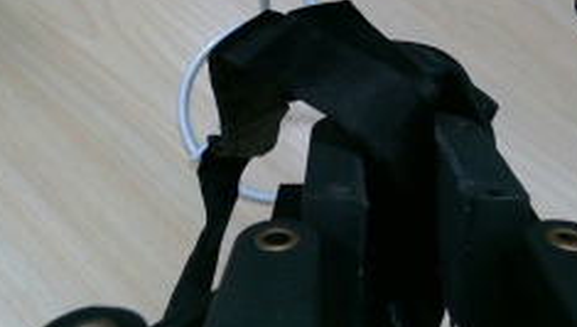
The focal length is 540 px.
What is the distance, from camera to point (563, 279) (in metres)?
0.061

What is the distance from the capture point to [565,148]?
0.333m

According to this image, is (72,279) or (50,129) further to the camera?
(50,129)

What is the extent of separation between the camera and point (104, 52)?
36.8 centimetres

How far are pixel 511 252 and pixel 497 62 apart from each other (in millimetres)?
318

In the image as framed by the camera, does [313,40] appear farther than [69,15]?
No

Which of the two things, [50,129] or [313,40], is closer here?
[313,40]

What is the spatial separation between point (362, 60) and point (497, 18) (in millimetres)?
321

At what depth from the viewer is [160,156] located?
0.338 m

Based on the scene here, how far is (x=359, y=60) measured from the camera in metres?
0.096

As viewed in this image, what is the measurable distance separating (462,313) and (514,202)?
19 mm

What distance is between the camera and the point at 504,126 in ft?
1.115

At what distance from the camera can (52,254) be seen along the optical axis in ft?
1.042

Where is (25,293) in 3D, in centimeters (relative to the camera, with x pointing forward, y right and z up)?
(31.0, -14.1, -6.9)

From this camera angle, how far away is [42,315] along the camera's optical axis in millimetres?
305

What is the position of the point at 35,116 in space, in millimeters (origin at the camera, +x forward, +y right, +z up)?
(350, -157, 30)

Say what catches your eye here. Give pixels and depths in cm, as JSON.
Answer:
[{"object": "strap", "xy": [342, 70], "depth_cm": 9.6}]

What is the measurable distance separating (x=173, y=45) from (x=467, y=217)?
326 mm
